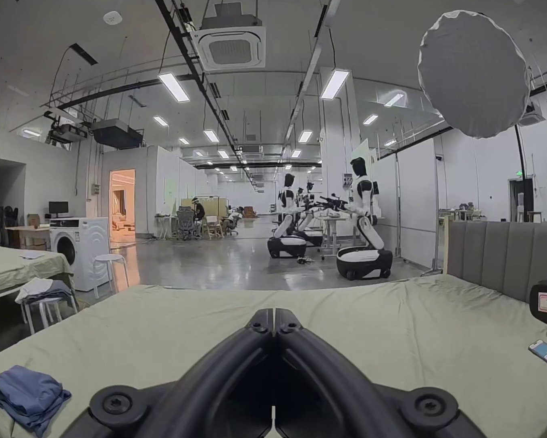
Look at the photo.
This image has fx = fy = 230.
Give me the range from the camera to the point at (177, 351). (Unit: m) Leave out the unit.
0.59
What's the length of the vector from the point at (101, 110) to the point at (329, 13) in m? Leave out the unit.
7.55
I'd like to know which is nearer the camera: the point at (83, 153) or the bed @ (369, 320).
bed @ (369, 320)
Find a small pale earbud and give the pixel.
not in this picture
